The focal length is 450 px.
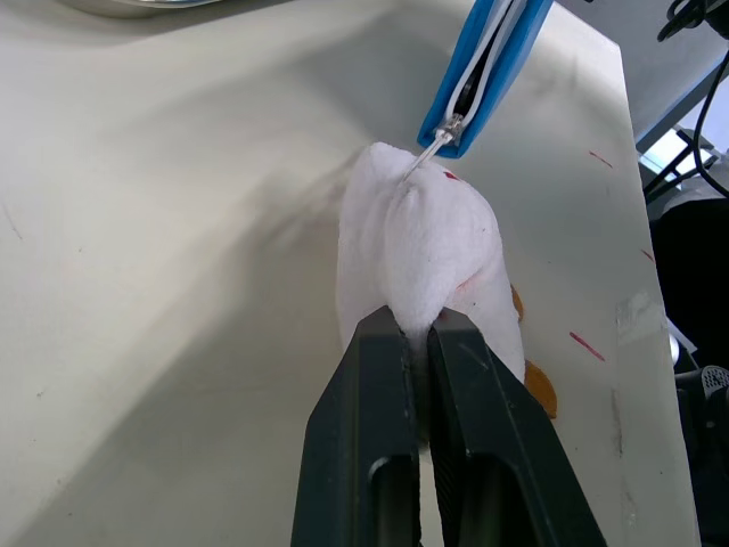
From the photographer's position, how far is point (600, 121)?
0.354m

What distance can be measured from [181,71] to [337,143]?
6.4 cm

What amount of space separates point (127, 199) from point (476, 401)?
0.356 feet

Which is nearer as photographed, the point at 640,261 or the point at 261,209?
the point at 261,209

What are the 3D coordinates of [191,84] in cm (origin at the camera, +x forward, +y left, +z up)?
(16.5, 6.4, 7.0)

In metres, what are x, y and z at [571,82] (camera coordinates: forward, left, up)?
(0.388, -0.182, 0.167)

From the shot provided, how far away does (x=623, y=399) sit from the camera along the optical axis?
159 mm

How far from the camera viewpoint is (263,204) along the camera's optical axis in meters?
0.143

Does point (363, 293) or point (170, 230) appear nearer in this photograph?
point (363, 293)

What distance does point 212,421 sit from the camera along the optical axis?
0.099m

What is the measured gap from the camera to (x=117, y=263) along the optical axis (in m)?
0.112

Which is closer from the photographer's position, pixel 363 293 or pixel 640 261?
pixel 363 293

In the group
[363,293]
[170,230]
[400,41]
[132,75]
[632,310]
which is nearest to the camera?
[363,293]

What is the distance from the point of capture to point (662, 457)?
5.87 inches

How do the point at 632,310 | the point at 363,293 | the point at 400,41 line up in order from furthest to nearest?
the point at 400,41, the point at 632,310, the point at 363,293

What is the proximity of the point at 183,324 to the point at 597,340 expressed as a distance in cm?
15.1

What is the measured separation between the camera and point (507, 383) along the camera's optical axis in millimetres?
68

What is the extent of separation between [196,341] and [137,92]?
95mm

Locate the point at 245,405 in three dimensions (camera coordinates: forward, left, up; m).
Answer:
(0.103, 0.027, -0.031)

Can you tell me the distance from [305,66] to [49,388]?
17.2 centimetres

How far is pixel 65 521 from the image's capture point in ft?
0.260

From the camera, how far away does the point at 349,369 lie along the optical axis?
7.1 cm

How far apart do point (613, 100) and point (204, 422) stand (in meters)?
0.456
